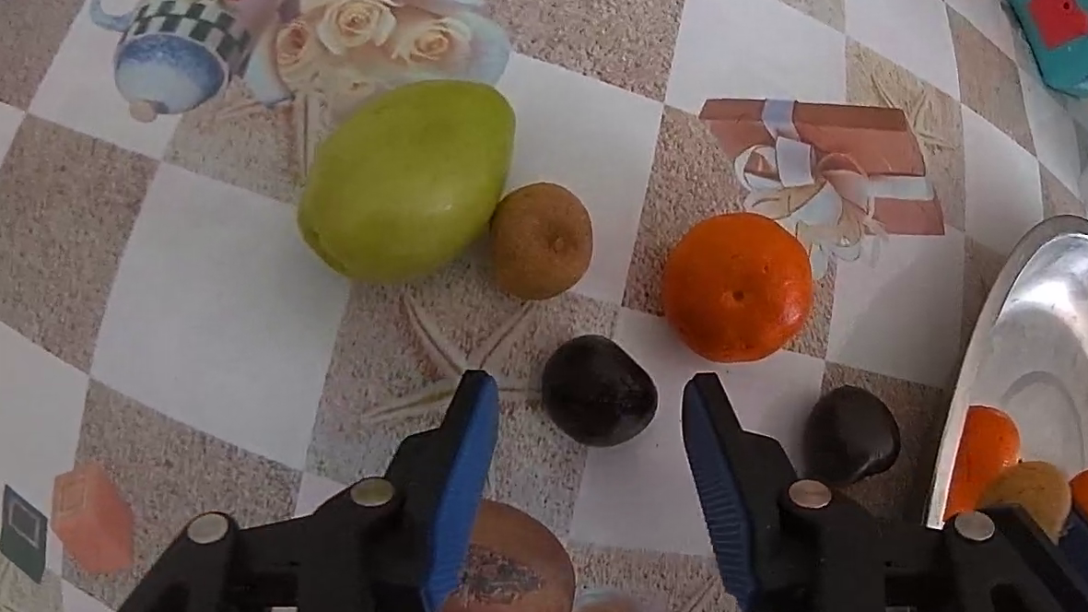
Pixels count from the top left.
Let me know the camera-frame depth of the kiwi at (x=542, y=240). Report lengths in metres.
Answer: Close to 0.123 metres.
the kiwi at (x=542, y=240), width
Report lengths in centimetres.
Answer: About 2.3 centimetres across.
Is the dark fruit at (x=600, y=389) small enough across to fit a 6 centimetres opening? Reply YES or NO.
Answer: YES
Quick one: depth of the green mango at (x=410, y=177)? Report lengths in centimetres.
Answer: 10.5 centimetres from the camera.
